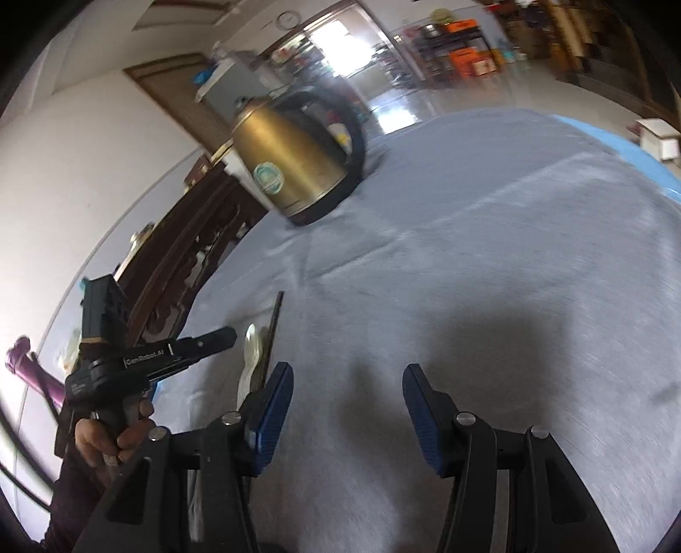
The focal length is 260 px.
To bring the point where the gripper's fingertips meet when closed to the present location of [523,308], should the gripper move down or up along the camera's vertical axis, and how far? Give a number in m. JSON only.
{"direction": "up", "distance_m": 0.031}

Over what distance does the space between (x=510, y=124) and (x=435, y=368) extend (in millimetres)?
353

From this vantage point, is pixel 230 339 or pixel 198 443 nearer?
pixel 198 443

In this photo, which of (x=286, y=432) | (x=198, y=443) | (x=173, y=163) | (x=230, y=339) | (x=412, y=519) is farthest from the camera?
(x=173, y=163)

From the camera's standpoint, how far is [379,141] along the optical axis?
46.7cm

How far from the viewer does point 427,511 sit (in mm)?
105

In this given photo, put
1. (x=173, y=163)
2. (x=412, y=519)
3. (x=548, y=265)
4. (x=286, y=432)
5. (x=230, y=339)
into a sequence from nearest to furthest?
1. (x=412, y=519)
2. (x=548, y=265)
3. (x=286, y=432)
4. (x=230, y=339)
5. (x=173, y=163)

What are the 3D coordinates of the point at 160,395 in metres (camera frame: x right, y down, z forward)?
(-0.375, 0.193, 0.406)

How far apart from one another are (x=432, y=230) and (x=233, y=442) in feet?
0.746

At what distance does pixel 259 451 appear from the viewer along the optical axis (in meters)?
0.067

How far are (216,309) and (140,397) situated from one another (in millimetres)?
289

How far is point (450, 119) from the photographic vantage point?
1.173ft

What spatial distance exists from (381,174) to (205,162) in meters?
1.204

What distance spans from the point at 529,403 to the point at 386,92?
197.79 inches

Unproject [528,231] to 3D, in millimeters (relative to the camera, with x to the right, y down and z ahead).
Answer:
(144, -54, 164)

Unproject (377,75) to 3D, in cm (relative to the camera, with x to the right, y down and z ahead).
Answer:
(55.3, -383.7, 322.4)

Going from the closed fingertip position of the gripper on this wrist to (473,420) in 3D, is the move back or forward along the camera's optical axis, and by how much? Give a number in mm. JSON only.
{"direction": "back", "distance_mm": 58}

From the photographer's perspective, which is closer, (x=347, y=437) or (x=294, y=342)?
(x=347, y=437)

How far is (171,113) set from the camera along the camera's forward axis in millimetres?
1616

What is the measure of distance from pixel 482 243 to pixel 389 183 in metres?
0.192

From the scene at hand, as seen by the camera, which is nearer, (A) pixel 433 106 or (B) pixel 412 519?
(B) pixel 412 519

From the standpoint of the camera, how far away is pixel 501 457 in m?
0.061

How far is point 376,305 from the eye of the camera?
220mm

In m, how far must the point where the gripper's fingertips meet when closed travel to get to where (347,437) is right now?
0.068

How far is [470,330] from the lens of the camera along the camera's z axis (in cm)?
15.6

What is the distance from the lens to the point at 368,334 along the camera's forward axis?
20.7cm

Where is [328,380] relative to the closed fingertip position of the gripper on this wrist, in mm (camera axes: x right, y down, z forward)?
(-14, 28, 75)
